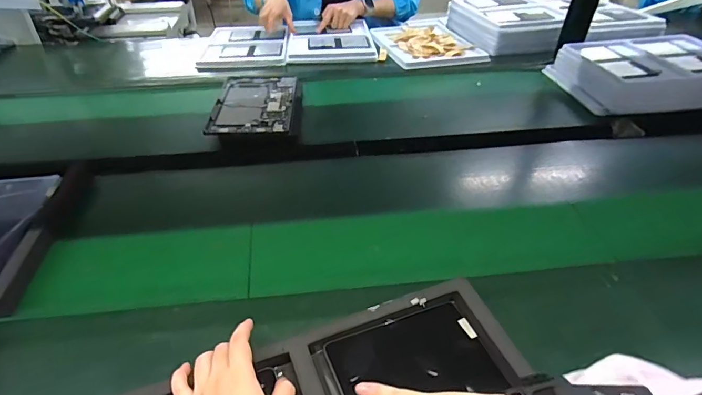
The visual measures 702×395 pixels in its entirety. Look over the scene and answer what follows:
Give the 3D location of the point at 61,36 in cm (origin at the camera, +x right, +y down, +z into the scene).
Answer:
(-90.8, -50.4, 122.0)

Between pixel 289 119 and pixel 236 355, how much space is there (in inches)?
20.73

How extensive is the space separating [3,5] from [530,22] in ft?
4.81

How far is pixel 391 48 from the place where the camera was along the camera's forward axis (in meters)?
1.16

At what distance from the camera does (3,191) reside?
0.63 meters

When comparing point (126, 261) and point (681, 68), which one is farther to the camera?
point (681, 68)

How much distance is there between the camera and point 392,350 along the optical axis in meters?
0.46

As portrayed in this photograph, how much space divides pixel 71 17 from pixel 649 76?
157.2cm

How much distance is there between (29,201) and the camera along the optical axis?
61.5cm

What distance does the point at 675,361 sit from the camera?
1.631 ft

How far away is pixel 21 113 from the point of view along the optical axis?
938 mm

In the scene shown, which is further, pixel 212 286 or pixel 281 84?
pixel 281 84

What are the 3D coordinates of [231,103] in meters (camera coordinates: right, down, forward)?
(-0.258, -0.201, 0.864)

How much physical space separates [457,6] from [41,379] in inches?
54.56

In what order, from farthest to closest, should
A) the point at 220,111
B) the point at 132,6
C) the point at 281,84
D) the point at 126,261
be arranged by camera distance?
the point at 132,6 > the point at 281,84 > the point at 220,111 > the point at 126,261

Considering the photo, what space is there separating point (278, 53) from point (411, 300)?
2.868ft

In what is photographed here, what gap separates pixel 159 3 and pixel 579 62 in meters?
1.48

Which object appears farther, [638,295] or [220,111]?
[220,111]

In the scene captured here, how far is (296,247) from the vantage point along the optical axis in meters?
0.62

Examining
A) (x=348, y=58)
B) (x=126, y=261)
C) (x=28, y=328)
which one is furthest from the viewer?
(x=348, y=58)

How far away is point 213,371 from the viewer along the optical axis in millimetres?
392

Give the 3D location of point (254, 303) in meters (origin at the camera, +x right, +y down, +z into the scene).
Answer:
(-0.123, 0.133, 0.518)

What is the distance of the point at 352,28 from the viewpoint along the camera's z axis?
1276mm
